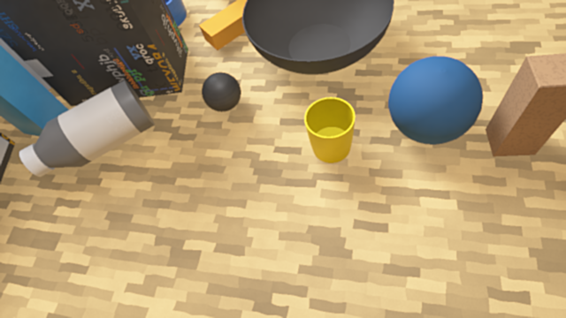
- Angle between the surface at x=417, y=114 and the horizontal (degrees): 62 degrees
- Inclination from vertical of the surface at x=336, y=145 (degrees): 3 degrees
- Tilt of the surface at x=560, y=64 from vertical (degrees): 90 degrees
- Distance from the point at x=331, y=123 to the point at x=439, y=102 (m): 0.099 m
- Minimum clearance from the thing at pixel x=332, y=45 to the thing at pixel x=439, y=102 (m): 0.039 m
